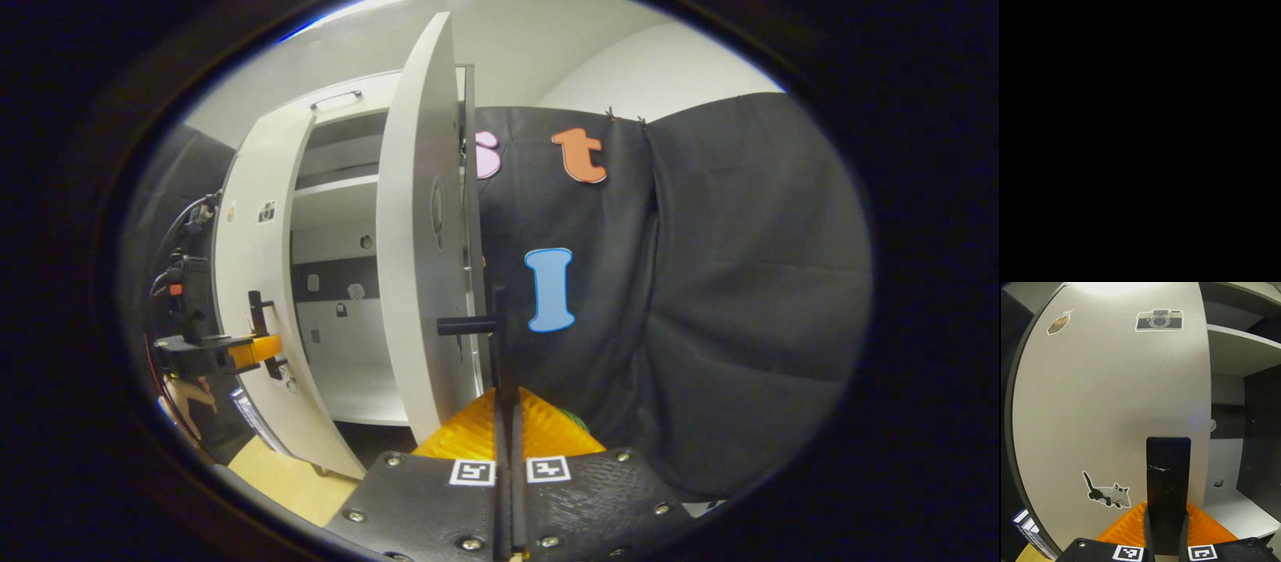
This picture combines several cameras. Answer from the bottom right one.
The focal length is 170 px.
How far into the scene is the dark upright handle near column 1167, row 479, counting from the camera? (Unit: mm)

112 millimetres.

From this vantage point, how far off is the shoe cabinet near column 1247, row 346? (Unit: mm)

231 millimetres.

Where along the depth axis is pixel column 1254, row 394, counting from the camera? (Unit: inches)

15.3 inches.

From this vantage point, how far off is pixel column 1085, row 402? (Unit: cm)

16.6 centimetres.

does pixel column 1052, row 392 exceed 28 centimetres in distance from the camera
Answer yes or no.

No.

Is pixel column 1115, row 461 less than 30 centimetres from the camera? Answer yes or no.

Yes.

